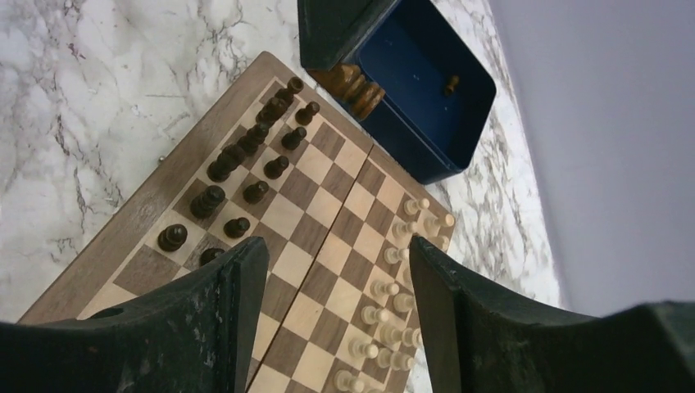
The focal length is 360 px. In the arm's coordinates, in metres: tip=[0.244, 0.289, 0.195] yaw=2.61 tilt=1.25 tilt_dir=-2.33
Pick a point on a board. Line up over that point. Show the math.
Board: at (329, 209)
Going straight down, the gripper lands at: (217, 277)
Gap right in the image: about 0.087 m
Gap up in the image: about 0.065 m
Image right, in the arm's axes = (cos(yaw), sin(yaw)) = (cos(2.61), sin(2.61)) = (-0.862, 0.507)
Image up, in the arm's axes = (-sin(yaw), cos(yaw)) = (-0.507, -0.862)
Move = gap right * image right + gap up * image up = 0.087 * (-0.862, 0.507) + 0.065 * (-0.507, -0.862) = (-0.108, -0.012) m
New position = tip + move = (0.244, 0.289) + (-0.108, -0.012) = (0.136, 0.277) m
Distance to move = sqrt((-0.108)^2 + (-0.012)^2) = 0.109 m
Lined up before moving (within 0.02 m)? 0.109 >= 0.02, so no
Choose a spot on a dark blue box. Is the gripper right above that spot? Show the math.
Dark blue box: at (392, 36)
Going straight down, the gripper lands at: (217, 277)
Gap right in the image: about 0.191 m
Gap up in the image: about 0.329 m
Image right, in the arm's axes = (cos(yaw), sin(yaw)) = (cos(2.61), sin(2.61)) = (-0.862, 0.507)
Image up, in the arm's axes = (-sin(yaw), cos(yaw)) = (-0.507, -0.862)
Move = gap right * image right + gap up * image up = 0.191 * (-0.862, 0.507) + 0.329 * (-0.507, -0.862) = (-0.331, -0.187) m
New position = tip + move = (0.244, 0.289) + (-0.331, -0.187) = (-0.087, 0.102) m
Distance to move = sqrt((-0.331)^2 + (-0.187)^2) = 0.380 m
Lined up (within 0.02 m)? 0.380 >= 0.02, so no
